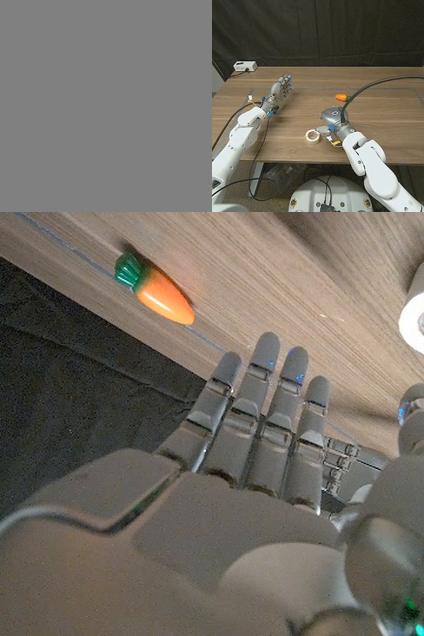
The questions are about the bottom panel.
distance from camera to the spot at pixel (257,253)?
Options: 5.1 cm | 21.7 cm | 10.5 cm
21.7 cm
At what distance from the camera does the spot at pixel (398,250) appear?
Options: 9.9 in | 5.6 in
5.6 in
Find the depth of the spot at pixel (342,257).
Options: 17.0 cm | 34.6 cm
17.0 cm
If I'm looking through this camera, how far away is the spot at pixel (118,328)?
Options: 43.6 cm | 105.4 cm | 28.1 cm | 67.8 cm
67.8 cm
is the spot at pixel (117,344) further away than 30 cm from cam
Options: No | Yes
Yes
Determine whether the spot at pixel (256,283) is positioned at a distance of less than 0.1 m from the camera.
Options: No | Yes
No
